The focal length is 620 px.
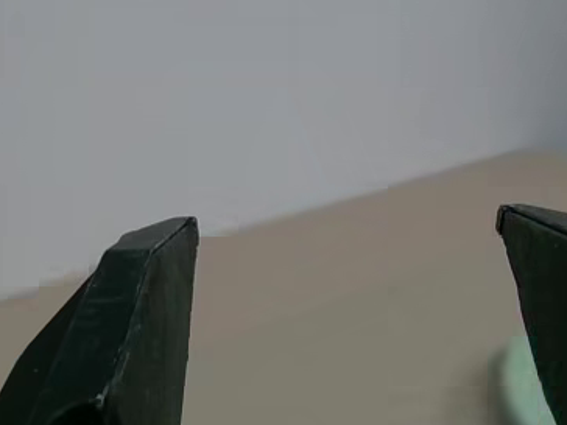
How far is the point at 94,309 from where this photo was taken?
0.07 meters

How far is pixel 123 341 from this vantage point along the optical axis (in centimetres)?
6.6

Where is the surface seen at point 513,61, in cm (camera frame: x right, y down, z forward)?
(31.1, -20.4, 81.3)

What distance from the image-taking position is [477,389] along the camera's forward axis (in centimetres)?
37.5

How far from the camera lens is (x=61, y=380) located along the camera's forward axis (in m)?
0.06

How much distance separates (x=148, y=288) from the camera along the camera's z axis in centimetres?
7.4

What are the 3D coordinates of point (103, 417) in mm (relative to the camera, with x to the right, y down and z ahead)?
(-17, 20, 61)

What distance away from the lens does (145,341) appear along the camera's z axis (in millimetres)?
71

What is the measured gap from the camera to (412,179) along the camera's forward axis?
77.1 centimetres

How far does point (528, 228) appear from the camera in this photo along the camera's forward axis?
9.6 cm

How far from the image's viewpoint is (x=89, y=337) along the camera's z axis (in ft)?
0.22
